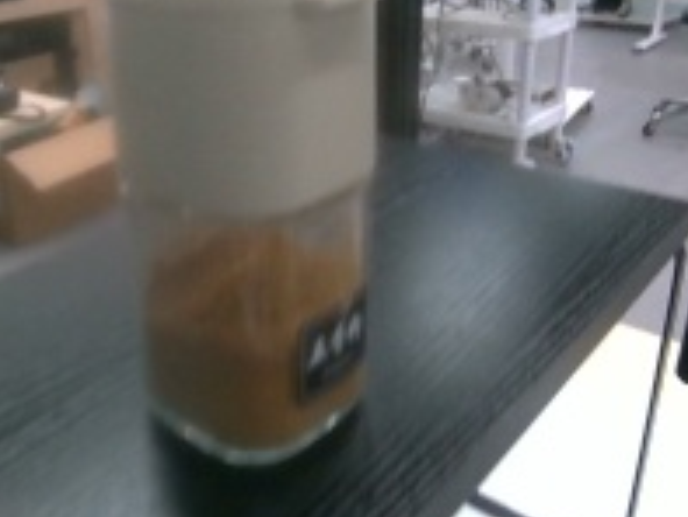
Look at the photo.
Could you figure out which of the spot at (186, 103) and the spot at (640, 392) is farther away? The spot at (640, 392).
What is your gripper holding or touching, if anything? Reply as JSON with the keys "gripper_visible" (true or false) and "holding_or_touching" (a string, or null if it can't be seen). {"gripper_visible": false, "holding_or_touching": null}
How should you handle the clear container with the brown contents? Grip it gently but firmly around its sides and keep it upright, since the clear part may be breakable.
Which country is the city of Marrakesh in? Morocco
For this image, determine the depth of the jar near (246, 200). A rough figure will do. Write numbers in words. One hundred sixty-nine millimetres.
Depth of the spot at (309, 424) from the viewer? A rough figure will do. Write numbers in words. Two hundred eight millimetres.
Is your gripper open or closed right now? I can't tell, because no part of my gripper is visible in the photo.
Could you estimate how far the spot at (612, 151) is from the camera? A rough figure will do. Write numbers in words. Two thousand nine hundred seventy-nine millimetres.
